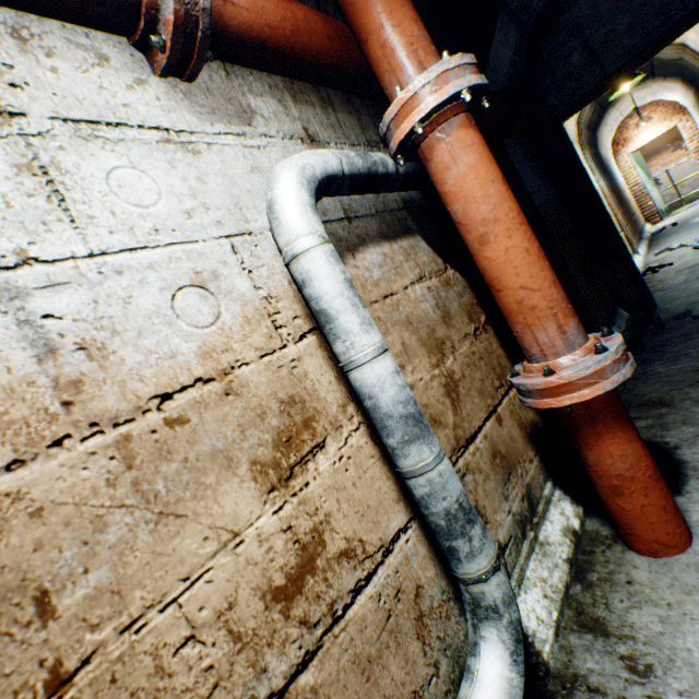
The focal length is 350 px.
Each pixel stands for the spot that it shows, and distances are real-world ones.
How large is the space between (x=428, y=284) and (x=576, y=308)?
1.99m

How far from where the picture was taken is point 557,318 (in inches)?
46.8

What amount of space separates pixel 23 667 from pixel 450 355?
1384mm

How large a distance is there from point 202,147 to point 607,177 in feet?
31.5

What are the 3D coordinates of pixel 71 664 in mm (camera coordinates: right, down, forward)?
(-424, 481, 534)

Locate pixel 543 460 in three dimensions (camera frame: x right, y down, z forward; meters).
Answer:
(0.93, 0.53, 1.67)

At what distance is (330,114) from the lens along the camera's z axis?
149 cm

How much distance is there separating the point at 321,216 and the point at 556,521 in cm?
156

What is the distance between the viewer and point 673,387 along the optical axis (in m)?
2.14

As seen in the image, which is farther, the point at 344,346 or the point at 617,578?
the point at 617,578

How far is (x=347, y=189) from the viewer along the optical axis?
3.91 ft

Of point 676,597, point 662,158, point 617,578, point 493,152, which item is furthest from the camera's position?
point 662,158

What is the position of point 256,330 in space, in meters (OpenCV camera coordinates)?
(-0.25, -0.05, 0.92)

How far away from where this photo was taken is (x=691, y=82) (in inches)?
255

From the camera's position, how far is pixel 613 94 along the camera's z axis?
203 inches

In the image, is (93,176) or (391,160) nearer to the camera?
(93,176)

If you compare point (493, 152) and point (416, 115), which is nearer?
point (416, 115)

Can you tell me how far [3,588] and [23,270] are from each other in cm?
53

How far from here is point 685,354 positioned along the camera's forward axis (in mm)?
2428

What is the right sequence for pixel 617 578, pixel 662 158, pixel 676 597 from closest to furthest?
pixel 676 597 < pixel 617 578 < pixel 662 158

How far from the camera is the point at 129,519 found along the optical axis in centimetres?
63

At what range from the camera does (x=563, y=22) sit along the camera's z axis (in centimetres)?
326

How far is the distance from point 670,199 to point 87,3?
59.4 feet
